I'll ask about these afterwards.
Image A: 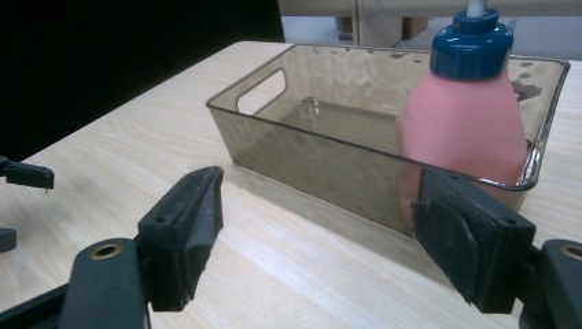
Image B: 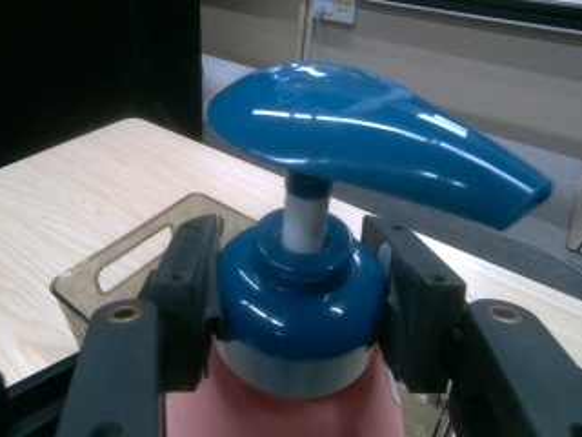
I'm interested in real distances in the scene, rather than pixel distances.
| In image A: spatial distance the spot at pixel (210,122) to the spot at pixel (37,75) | 71 centimeters. |
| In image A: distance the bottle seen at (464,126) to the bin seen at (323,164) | 10 centimeters. |
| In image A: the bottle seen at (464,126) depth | 16 centimeters. |
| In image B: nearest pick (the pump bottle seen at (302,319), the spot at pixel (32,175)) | The pump bottle seen at (302,319). |
